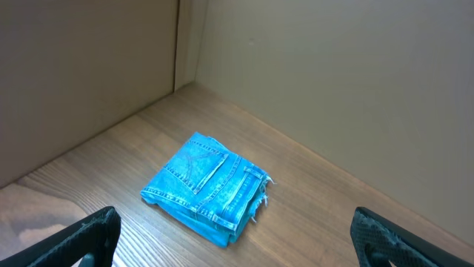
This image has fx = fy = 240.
1. How wide should I open the fingers to get around the blue cloth located at x=206, y=188 (inches)? Roughly is fine. Reply in plain English.
I'd put it at 9 inches.
